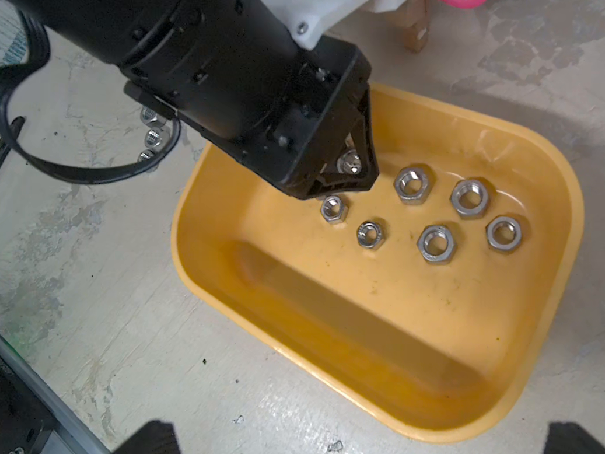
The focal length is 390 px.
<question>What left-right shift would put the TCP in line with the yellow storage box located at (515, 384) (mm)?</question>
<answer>73 right</answer>
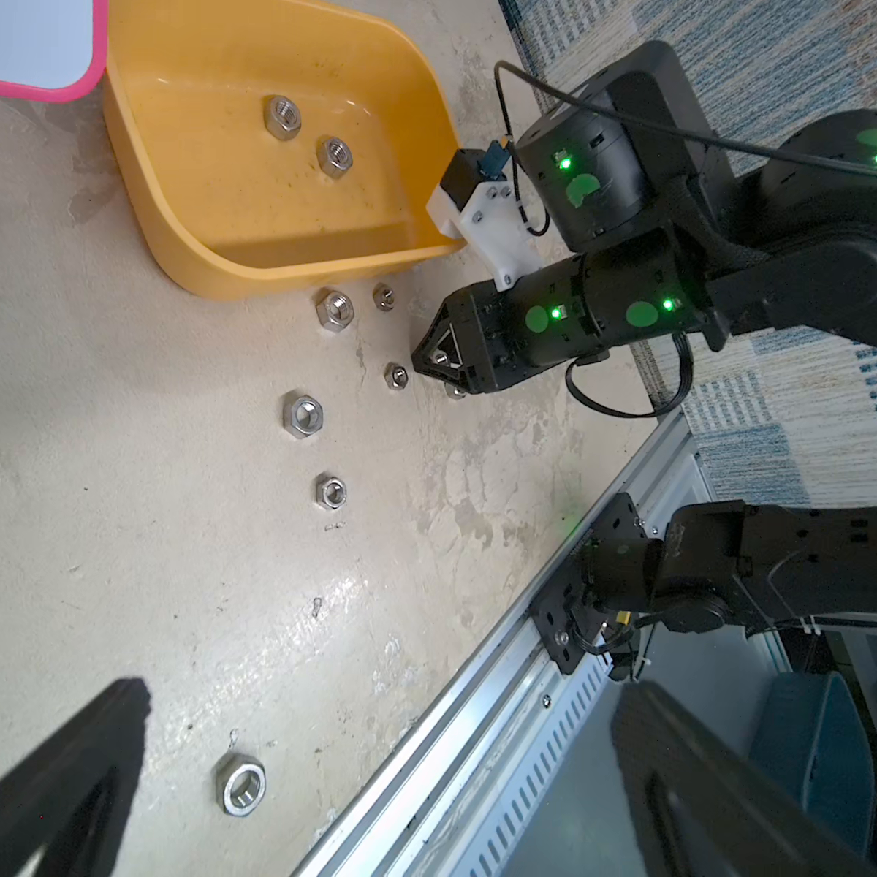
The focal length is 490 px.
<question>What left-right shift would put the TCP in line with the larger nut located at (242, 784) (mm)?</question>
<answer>80 left</answer>
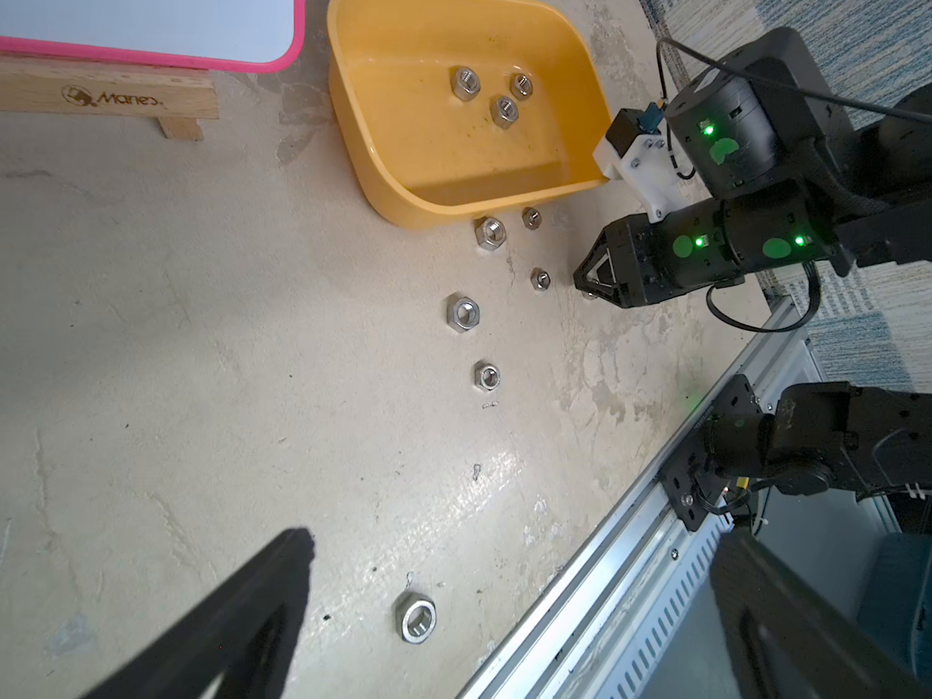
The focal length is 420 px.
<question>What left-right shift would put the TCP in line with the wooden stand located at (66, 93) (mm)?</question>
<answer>209 left</answer>
